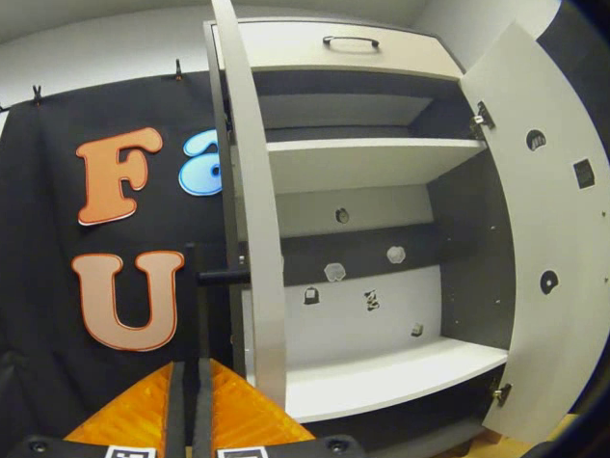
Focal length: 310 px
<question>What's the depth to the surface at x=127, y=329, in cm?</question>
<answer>59.0 centimeters</answer>
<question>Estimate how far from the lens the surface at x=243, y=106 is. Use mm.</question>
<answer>142 millimeters</answer>
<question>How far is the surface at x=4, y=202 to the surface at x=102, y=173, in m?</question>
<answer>0.331 meters</answer>
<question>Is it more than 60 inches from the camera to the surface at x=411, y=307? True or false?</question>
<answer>false</answer>
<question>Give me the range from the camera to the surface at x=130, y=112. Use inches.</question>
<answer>25.5 inches</answer>
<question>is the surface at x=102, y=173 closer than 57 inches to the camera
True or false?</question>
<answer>true</answer>
